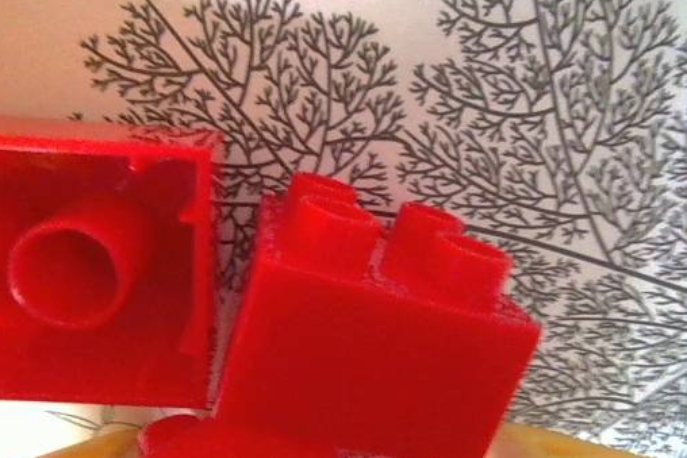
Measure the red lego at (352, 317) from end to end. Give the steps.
True size ≈ 3.1 cm
Edge pixels: (247, 293), (527, 357)
Size in pixels = √((527 − 247)² + (357 − 293)²) = 287 px
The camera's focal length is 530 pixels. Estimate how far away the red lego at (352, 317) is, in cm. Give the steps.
Depth = focal length × true size / size in pixels = 530 × 3.1 / 287 = 5.7 cm
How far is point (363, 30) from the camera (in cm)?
7.4
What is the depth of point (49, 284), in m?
0.06
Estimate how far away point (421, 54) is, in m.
0.08
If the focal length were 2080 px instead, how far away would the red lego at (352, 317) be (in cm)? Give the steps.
Depth = focal length × true size / size in pixels = 2080 × 3.1 / 287 = 22.5 cm
